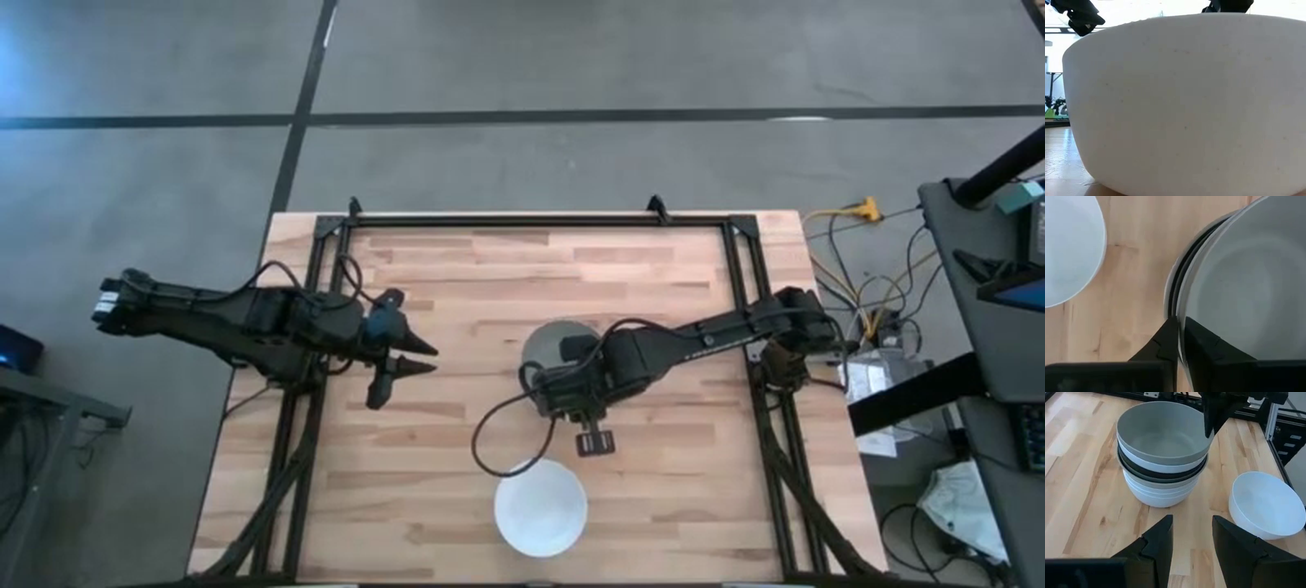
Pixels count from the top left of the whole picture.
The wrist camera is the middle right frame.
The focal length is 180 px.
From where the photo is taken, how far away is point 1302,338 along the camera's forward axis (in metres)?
0.159

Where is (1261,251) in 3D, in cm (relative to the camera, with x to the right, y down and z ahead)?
(6.7, -3.3, 14.0)

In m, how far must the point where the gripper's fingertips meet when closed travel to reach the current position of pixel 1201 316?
0.034

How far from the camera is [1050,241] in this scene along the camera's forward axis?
222 millimetres

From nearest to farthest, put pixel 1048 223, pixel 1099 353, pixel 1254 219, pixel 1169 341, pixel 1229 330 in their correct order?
pixel 1169 341, pixel 1254 219, pixel 1229 330, pixel 1048 223, pixel 1099 353

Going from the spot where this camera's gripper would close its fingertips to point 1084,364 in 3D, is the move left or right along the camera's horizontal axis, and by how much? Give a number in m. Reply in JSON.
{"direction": "left", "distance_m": 0.023}

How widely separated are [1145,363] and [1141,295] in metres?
0.217

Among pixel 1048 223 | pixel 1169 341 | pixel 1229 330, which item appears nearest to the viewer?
pixel 1169 341

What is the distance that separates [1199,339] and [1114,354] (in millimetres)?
216

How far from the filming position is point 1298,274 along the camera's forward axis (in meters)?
0.152

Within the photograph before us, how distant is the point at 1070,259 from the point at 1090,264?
26 mm

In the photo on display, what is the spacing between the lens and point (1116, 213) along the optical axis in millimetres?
230

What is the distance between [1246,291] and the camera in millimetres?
148

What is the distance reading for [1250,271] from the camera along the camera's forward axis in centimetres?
14.4

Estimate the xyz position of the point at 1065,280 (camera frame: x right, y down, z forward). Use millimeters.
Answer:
(-143, -18, 222)

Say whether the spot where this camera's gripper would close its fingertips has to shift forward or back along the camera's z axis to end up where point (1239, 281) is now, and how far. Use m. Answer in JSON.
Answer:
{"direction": "forward", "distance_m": 0.035}

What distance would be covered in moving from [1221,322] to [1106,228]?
0.190 m

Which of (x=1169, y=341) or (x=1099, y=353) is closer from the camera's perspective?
(x=1169, y=341)

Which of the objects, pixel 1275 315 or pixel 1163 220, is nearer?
pixel 1275 315

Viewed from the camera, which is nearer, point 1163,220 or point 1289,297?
point 1289,297

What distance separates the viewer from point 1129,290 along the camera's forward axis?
0.804 feet

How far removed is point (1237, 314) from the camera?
0.150m

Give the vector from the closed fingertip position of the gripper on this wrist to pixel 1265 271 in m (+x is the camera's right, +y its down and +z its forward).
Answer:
(0.068, -0.036, 0.037)

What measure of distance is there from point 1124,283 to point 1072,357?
0.133m

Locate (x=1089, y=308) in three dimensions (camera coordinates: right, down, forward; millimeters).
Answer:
(-121, 20, 242)

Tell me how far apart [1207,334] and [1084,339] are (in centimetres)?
22.6

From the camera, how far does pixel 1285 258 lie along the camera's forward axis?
146 millimetres
